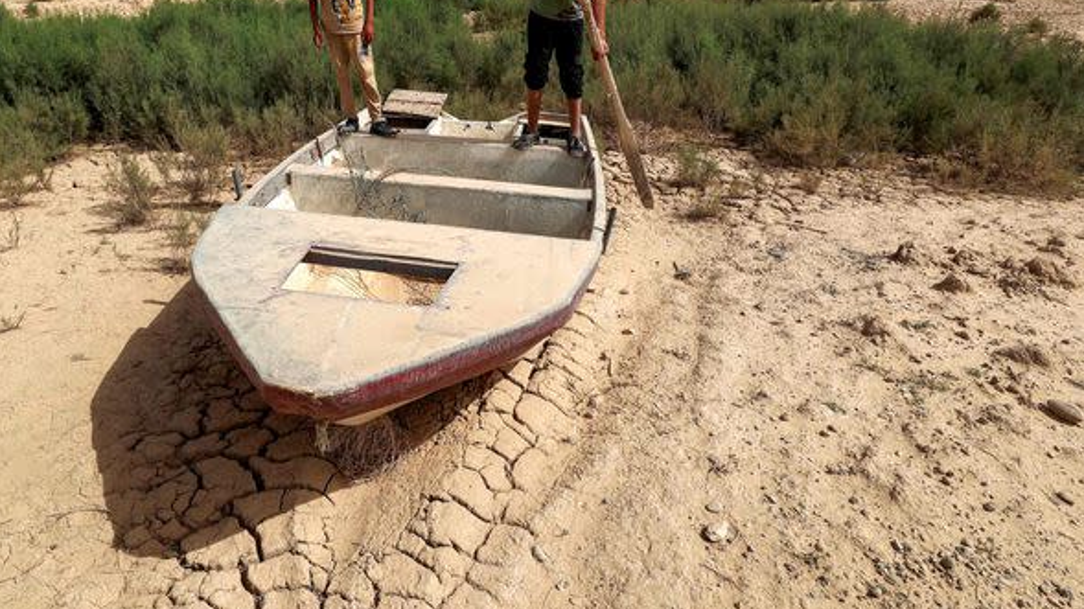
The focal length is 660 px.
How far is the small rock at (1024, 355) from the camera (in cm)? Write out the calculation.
Edges: (995, 351), (1051, 359)
True span ≈ 28.4 cm
Span in pixels = √((1051 − 995)² + (359 − 351)²) = 57 px
Depth = focal length × true span / span in pixels = 660 × 28.4 / 57 = 328.8 cm
